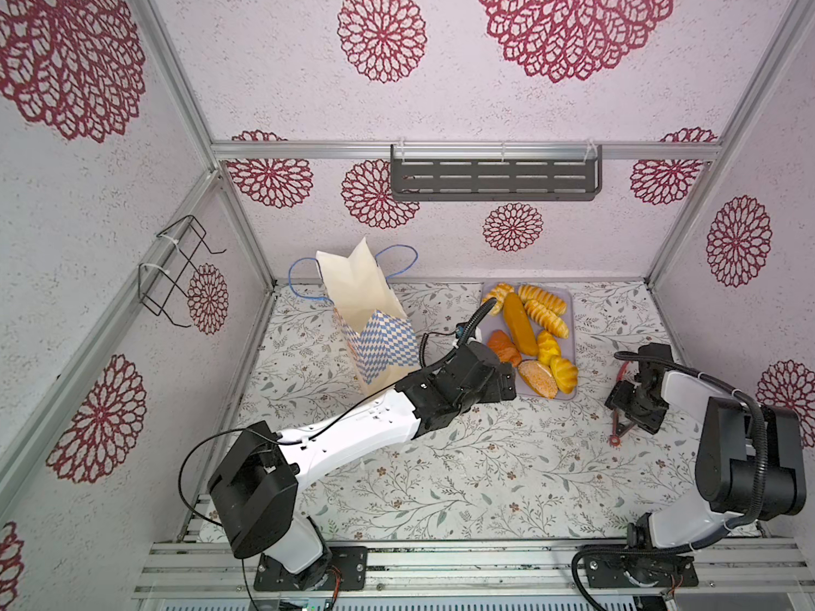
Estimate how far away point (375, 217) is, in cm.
111.2
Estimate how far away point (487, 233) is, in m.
1.17
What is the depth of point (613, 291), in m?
1.22
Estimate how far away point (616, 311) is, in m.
1.17
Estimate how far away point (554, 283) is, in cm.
123.9
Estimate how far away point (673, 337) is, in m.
1.17
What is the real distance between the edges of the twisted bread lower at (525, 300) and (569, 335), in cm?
14.8
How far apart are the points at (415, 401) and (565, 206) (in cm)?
77.3
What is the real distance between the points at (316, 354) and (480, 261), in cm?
55.2
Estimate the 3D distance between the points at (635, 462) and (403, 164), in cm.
85.3
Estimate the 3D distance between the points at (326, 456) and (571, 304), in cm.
89.1
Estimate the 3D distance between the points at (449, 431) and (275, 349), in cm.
51.5
